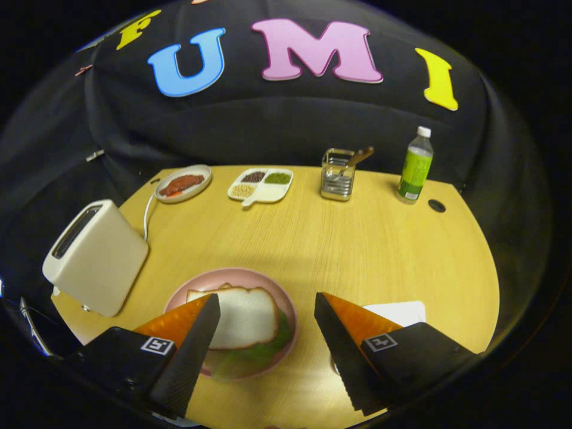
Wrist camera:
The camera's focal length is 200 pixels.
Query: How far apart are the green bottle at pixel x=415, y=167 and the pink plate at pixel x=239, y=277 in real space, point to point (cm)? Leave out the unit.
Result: 43.9
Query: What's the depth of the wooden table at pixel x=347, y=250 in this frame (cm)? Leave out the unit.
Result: 33.6
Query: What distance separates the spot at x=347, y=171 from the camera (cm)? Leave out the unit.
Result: 39.8
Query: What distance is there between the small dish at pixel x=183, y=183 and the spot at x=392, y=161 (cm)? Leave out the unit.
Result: 71.5
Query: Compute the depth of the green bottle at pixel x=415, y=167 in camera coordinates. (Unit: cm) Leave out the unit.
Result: 35.8
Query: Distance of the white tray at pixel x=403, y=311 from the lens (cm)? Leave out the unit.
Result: 21.5
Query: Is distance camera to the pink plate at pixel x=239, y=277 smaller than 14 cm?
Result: no
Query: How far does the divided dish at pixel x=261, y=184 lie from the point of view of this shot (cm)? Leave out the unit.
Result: 51.6
